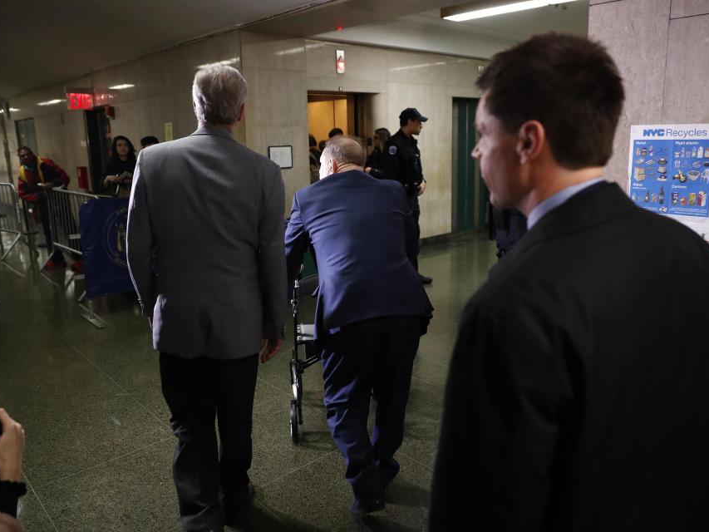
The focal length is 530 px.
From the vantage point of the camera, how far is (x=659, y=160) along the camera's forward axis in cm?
303

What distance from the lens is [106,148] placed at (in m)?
11.2

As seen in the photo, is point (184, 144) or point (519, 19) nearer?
point (184, 144)

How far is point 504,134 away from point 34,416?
3741 mm

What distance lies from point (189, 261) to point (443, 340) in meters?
3.10

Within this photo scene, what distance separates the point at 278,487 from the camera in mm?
2774

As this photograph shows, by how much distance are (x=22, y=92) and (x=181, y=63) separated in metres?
9.98

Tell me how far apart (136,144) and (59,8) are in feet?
10.6

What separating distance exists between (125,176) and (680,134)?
5605 millimetres

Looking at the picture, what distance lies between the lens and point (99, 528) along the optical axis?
249cm

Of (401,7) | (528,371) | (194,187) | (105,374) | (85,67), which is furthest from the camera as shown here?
(85,67)

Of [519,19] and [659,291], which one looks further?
[519,19]

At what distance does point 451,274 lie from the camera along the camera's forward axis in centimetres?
706

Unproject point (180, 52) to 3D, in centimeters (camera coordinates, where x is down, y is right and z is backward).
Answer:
(-290, -237, -727)

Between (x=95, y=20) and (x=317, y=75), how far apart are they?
286 centimetres

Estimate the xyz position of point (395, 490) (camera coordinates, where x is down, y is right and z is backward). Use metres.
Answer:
(1.15, 0.21, -2.73)

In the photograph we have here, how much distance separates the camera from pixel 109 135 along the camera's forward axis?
10.5 meters

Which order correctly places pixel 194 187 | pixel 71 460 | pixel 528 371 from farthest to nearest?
pixel 71 460, pixel 194 187, pixel 528 371

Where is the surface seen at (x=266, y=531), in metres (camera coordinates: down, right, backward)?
(1.22, -0.41, -2.46)

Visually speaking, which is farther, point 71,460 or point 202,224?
point 71,460

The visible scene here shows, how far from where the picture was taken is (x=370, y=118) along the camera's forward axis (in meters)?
8.58

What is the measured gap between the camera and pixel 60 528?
8.18 feet

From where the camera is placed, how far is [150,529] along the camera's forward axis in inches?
97.7
